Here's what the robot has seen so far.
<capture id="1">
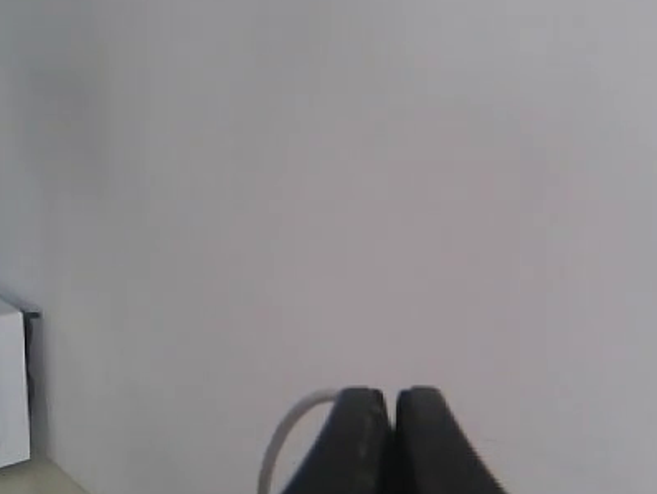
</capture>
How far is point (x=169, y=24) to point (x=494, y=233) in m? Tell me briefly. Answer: I get 0.485 metres.
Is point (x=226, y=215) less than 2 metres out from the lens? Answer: Yes
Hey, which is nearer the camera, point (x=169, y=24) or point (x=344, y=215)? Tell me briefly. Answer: It looks like point (x=344, y=215) is nearer.
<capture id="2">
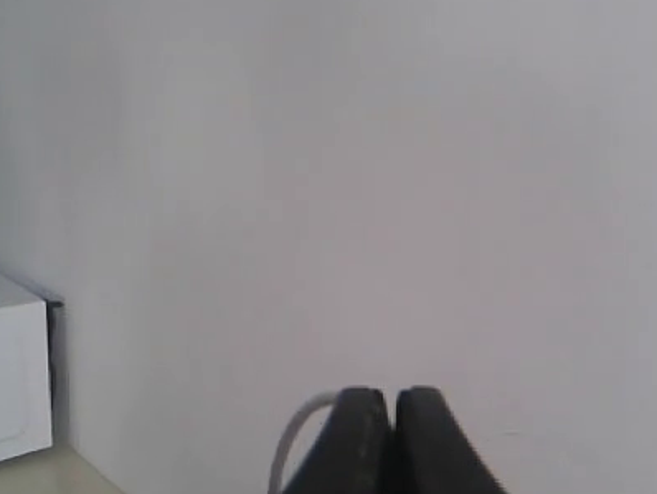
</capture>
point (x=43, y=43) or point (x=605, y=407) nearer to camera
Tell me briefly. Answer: Point (x=605, y=407) is nearer.
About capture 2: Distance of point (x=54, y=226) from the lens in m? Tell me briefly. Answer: Roughly 1.290 metres.
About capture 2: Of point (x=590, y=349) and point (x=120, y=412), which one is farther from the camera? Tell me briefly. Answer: The farther one is point (x=120, y=412).
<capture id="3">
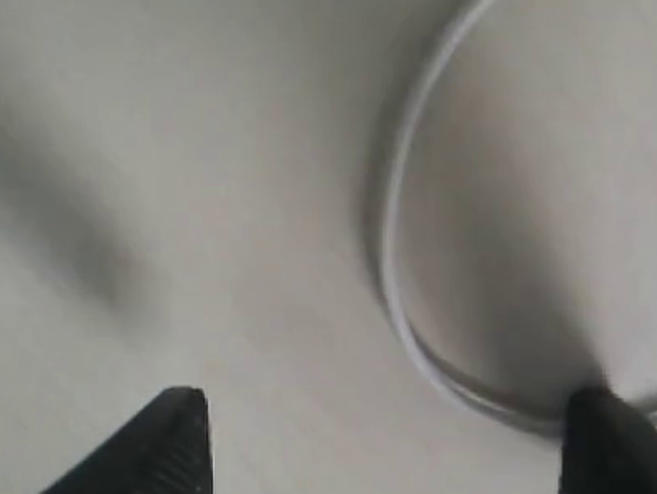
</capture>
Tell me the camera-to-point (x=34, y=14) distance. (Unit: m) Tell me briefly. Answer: Depth: 0.110 metres.
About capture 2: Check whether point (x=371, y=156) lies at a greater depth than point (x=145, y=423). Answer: No
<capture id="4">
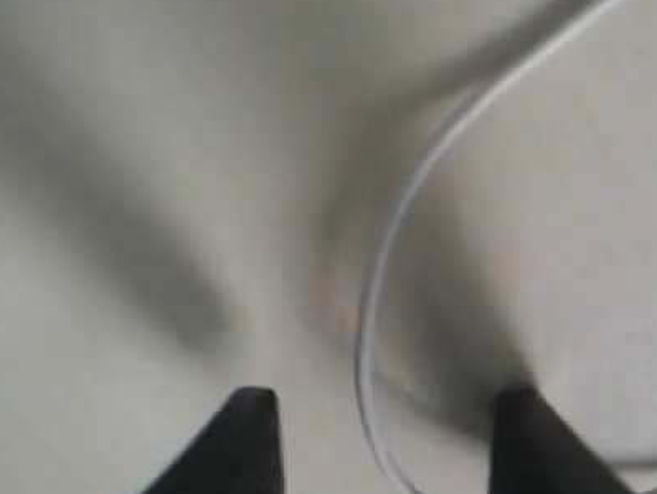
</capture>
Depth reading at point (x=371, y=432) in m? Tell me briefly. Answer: The depth is 0.132 metres.
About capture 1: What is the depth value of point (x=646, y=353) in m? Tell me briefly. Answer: Looks like 0.503 metres.
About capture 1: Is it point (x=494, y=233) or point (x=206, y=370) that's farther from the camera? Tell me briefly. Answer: Point (x=206, y=370) is further.
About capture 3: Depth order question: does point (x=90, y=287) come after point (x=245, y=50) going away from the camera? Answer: Yes
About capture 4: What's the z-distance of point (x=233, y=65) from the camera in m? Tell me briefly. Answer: Approximately 0.102 metres.
